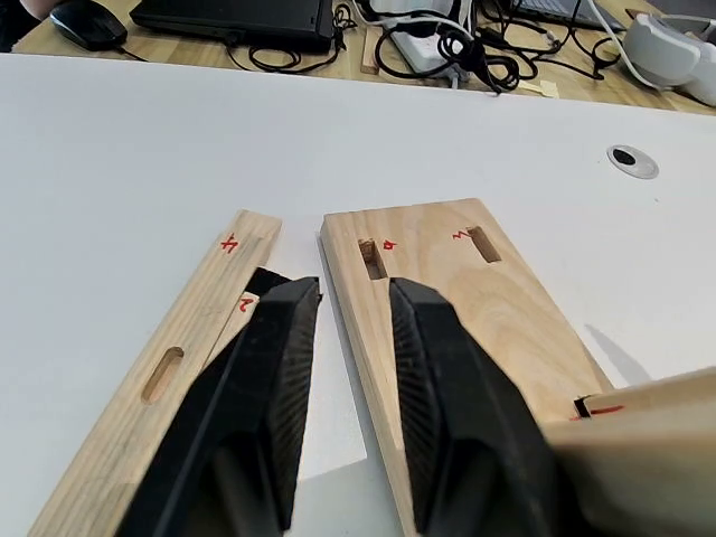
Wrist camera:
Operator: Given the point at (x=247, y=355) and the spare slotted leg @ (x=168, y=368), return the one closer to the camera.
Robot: point at (x=247, y=355)
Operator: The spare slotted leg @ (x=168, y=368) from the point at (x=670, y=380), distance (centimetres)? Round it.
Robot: 25
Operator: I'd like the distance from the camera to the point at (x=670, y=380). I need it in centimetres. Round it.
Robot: 15
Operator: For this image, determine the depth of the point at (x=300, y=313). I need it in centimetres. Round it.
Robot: 8
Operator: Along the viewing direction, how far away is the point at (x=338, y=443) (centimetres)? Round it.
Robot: 19
